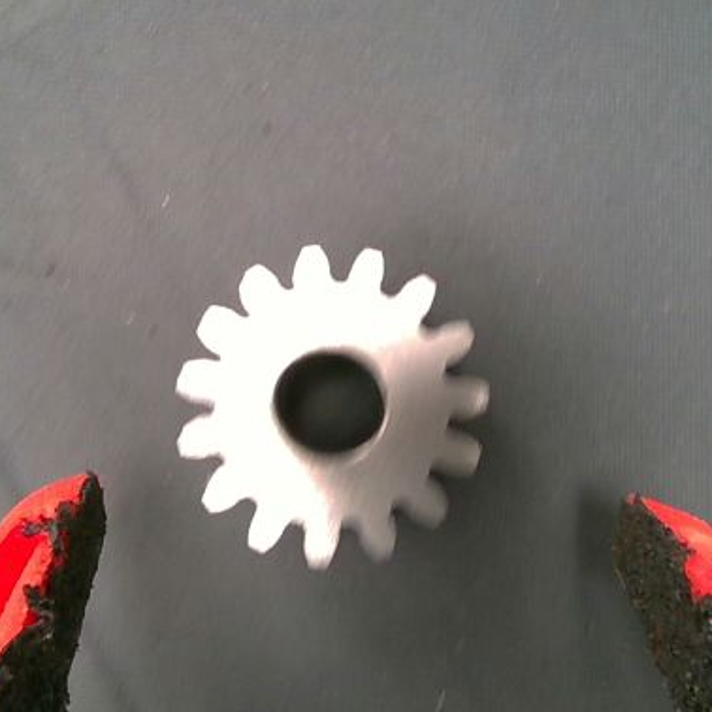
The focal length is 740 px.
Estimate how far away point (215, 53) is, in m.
0.125
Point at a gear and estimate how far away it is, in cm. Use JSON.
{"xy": [341, 319], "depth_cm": 9.6}
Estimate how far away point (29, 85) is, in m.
0.126
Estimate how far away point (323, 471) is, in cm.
9.5
